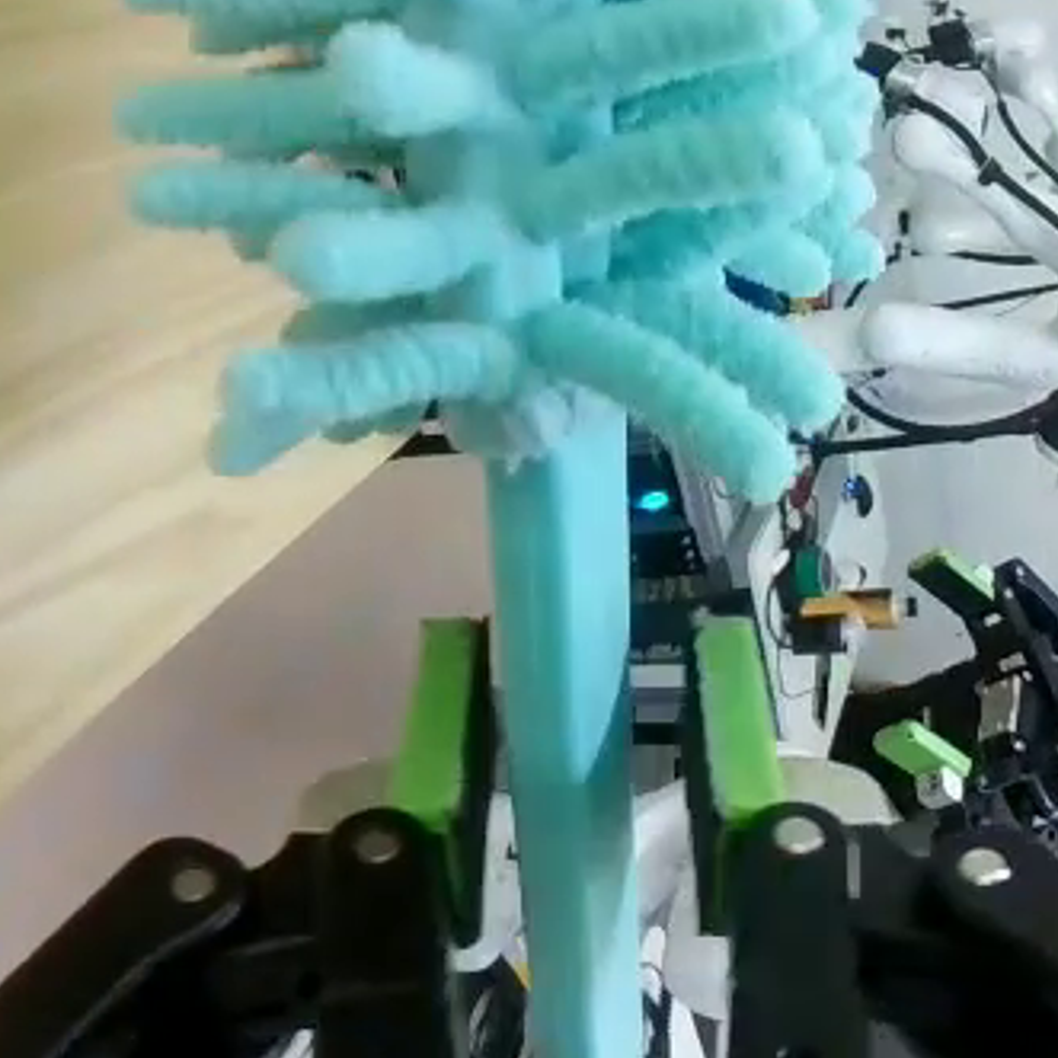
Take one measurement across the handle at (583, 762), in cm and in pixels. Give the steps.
Actual size ≈ 1.4 cm
Edges: (506, 764), (627, 761)
Size in the image = sqrt((627 - 506)^2 + (764 - 761)^2) = 121 px
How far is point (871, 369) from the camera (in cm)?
192.6
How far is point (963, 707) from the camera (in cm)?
50.9
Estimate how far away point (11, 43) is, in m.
0.171
